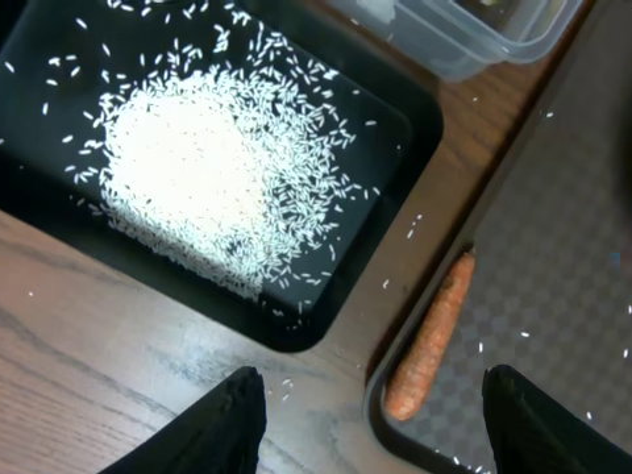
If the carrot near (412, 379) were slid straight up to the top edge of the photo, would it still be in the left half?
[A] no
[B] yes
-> [A] no
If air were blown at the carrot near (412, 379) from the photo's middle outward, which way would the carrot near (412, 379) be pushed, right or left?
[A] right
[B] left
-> [A] right
